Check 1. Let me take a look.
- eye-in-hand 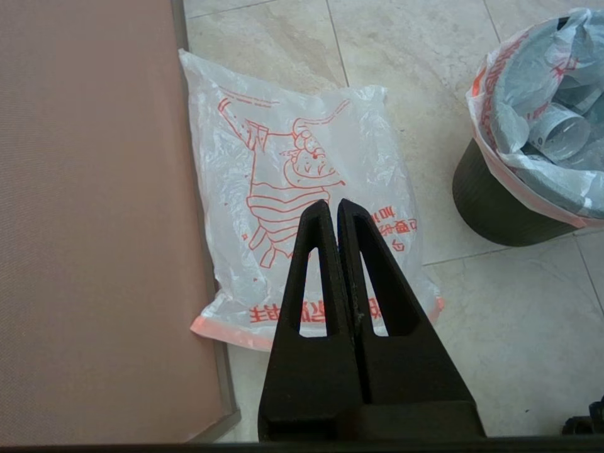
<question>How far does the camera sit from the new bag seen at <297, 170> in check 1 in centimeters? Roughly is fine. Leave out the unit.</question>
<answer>67</answer>
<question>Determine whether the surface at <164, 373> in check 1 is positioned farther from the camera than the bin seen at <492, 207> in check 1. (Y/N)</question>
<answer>N</answer>
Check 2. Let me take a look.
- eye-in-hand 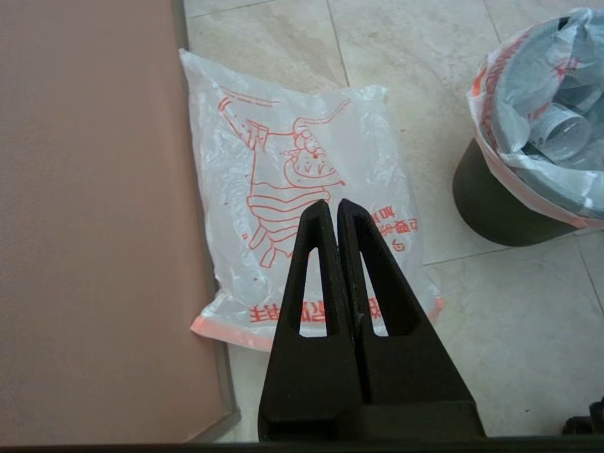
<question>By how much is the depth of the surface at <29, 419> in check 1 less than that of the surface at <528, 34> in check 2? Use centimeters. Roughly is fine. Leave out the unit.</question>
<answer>21</answer>
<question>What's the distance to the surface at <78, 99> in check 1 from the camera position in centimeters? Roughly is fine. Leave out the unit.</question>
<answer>40</answer>
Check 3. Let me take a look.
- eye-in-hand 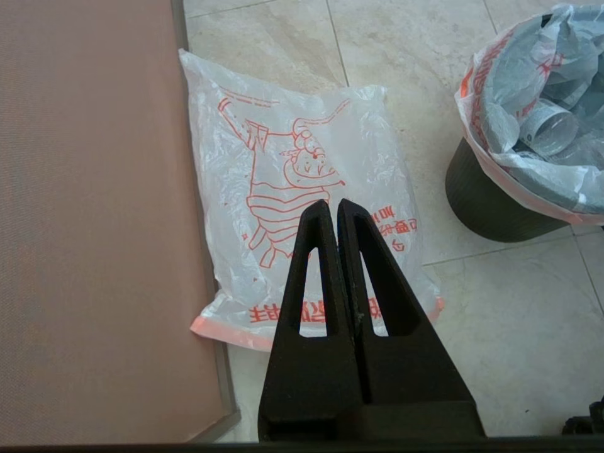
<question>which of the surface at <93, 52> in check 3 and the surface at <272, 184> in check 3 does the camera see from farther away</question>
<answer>surface at <272, 184> in check 3</answer>
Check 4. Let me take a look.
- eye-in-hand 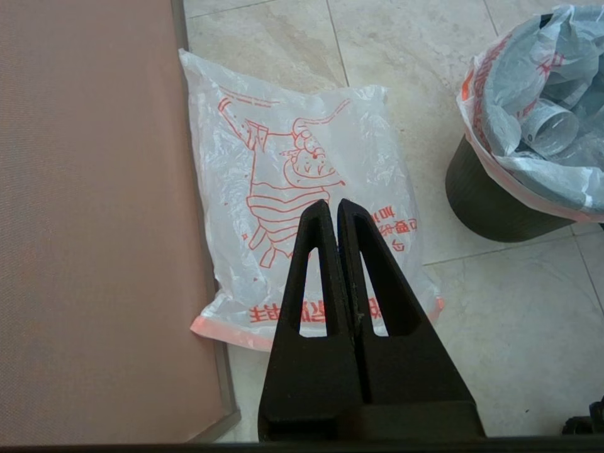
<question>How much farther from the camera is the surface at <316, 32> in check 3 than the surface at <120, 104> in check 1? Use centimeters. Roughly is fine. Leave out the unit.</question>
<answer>39</answer>
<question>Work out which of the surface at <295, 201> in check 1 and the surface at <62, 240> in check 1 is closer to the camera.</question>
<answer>surface at <62, 240> in check 1</answer>
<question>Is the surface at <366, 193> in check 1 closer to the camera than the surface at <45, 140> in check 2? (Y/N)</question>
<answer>N</answer>
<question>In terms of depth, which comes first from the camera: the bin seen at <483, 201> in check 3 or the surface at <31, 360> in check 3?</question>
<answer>surface at <31, 360> in check 3</answer>
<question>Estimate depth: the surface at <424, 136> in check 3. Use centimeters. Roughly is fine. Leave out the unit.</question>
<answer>79</answer>
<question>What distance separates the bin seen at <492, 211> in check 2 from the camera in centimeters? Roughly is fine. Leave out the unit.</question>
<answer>63</answer>
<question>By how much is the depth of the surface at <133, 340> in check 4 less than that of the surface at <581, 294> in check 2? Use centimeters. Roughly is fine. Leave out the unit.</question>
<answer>27</answer>
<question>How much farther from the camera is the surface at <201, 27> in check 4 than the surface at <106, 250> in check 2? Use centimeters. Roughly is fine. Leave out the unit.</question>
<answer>51</answer>
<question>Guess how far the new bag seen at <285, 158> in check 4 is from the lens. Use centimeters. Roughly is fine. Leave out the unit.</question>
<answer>67</answer>
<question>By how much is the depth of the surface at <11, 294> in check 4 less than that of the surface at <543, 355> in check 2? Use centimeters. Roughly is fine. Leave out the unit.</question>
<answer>37</answer>
